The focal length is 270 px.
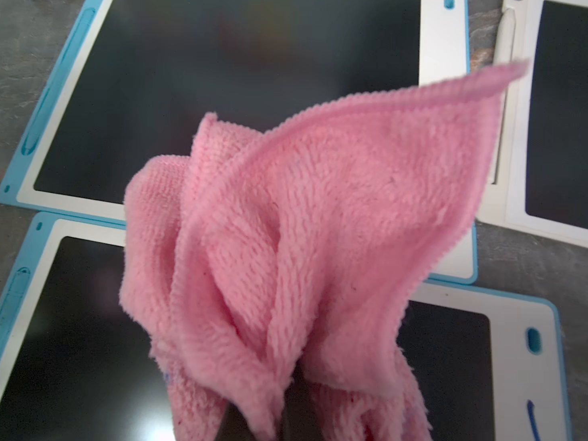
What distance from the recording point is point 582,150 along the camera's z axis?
166 millimetres

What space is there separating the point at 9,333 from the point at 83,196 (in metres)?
0.083

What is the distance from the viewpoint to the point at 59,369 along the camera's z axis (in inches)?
5.21

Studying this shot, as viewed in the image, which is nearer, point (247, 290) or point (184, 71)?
point (247, 290)

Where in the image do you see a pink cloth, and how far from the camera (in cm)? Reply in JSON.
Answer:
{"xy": [304, 234], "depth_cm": 7.6}

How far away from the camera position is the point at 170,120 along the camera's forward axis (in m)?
0.176

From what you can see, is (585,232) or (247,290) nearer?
(247,290)

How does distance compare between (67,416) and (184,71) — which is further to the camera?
(184,71)

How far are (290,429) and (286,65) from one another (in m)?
0.191

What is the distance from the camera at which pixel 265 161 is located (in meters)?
0.079

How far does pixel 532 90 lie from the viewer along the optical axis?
178 millimetres

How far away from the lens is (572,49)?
186 millimetres

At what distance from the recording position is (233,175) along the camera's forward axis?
0.079 meters

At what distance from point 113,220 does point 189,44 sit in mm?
133

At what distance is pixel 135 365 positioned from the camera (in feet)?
0.437

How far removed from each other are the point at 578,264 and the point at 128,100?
28.0 cm

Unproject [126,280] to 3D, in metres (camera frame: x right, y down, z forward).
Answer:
(-0.055, 0.018, 0.082)

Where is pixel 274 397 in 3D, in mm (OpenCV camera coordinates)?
(-5, 43, 70)
